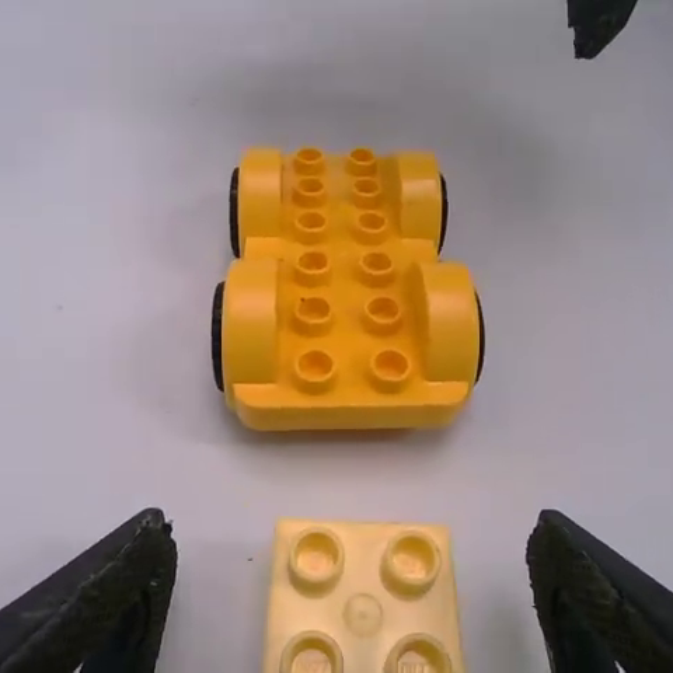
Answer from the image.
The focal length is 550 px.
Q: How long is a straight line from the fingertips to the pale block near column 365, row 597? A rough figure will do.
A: roughly 1 centimetre
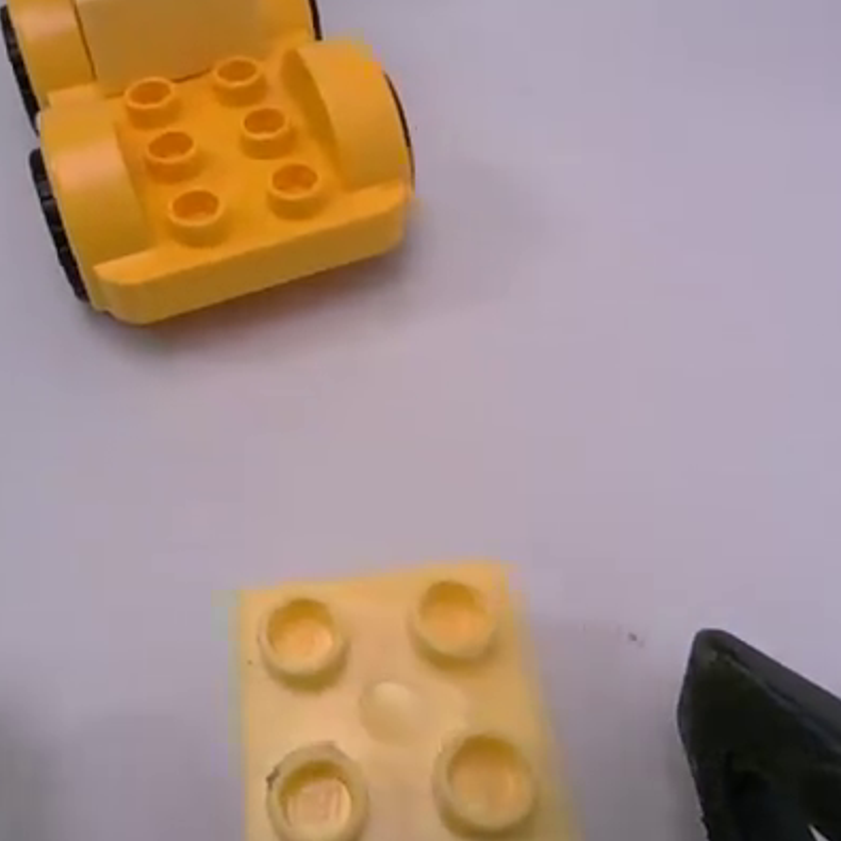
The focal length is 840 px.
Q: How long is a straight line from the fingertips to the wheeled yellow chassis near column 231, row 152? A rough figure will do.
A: roughly 9 centimetres
